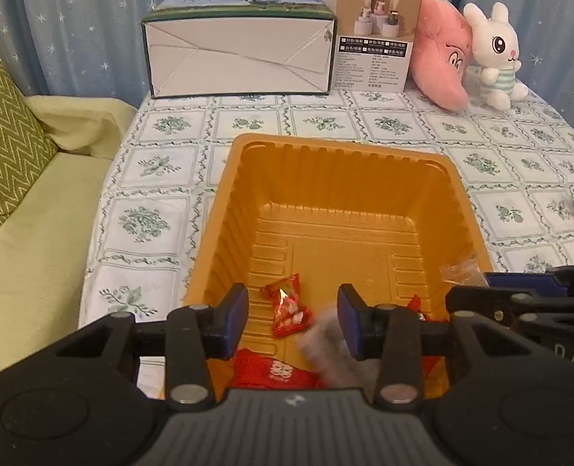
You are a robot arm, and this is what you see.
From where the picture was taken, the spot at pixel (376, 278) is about 30.6 cm away.
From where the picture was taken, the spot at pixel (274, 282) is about 28.0 cm away.
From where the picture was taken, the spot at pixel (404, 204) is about 34.6 cm away.
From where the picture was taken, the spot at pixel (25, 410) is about 4.8 cm away.
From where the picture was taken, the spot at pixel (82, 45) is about 83.5 cm away.
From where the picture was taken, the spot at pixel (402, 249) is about 32.8 cm away.
